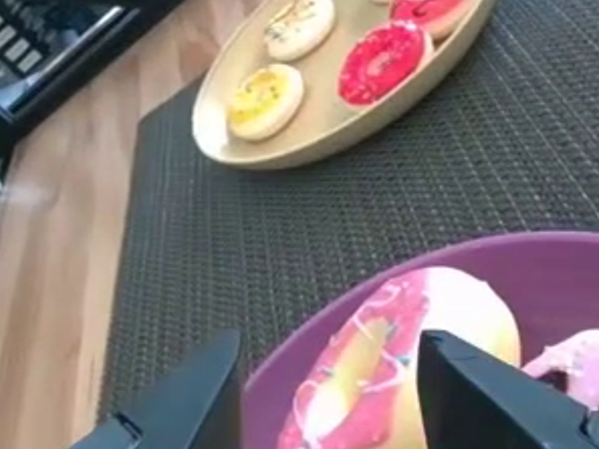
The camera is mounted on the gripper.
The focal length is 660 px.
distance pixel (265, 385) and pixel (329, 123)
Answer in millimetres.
166 millimeters

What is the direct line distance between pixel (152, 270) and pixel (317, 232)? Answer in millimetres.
115 millimeters

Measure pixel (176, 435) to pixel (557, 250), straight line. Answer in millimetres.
145 millimeters

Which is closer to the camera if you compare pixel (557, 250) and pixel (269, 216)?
Pixel (557, 250)

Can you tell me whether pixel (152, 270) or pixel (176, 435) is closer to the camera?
Pixel (176, 435)

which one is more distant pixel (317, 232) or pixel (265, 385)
Pixel (317, 232)

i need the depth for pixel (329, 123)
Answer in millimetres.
346 millimeters

